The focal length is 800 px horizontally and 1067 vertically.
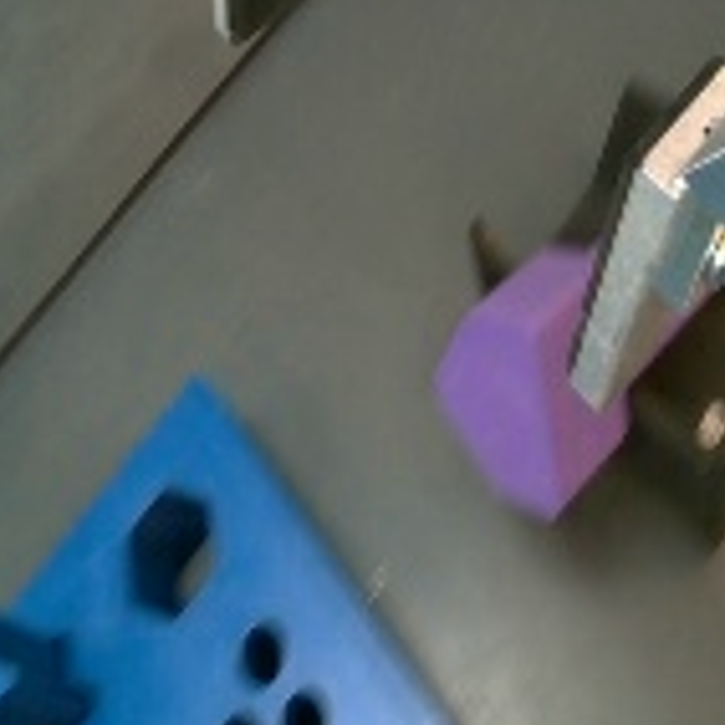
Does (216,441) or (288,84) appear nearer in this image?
(216,441)

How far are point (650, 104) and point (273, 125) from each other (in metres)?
0.211

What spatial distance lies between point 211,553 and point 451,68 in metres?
0.233

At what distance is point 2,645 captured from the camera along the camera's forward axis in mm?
299

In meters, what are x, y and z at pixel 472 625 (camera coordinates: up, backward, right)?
(-0.084, -0.344, 0.047)

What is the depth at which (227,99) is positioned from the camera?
18.80 inches

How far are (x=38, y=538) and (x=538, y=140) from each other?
302 millimetres

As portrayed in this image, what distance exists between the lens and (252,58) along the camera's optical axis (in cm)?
48.2

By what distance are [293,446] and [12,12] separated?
23.9cm

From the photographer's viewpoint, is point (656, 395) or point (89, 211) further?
point (89, 211)

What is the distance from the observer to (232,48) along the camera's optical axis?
1.547ft

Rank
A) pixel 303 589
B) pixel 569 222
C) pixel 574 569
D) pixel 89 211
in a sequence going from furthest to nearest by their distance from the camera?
pixel 89 211, pixel 569 222, pixel 574 569, pixel 303 589

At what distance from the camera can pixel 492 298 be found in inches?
10.28

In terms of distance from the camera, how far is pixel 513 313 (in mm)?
249

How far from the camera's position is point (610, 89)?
1.340 ft

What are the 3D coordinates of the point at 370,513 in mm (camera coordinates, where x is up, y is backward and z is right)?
(-52, -372, 4)

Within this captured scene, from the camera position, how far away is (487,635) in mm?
341

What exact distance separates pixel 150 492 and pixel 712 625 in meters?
0.235

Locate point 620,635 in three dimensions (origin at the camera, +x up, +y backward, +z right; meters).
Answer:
(-0.083, -0.326, 0.104)

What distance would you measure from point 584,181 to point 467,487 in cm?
13.1

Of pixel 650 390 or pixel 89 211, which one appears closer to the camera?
pixel 650 390

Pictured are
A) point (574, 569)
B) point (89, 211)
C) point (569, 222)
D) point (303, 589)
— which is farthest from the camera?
point (89, 211)

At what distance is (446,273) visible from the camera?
1.314ft
